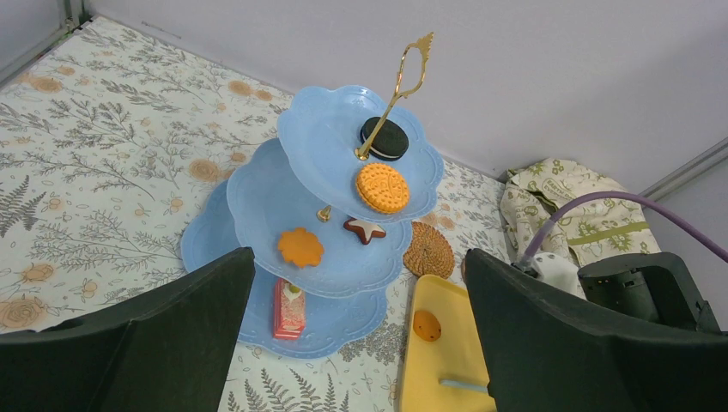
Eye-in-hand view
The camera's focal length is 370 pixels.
- Which one's nearer, the woven brown coaster at pixel <428, 255> or the orange flower-shaped biscuit at pixel <299, 246>?
- the orange flower-shaped biscuit
- Grasp planning: width of the orange flower-shaped biscuit at pixel <299, 246> (inches)?
- about 1.7 inches
- In this picture, how far from the camera is the pink rectangular pastry at pixel <289, 311> (inches)?
- about 15.3 inches
- What does the round orange biscuit at pixel <383, 189> measure across (inches)?
- about 1.9 inches
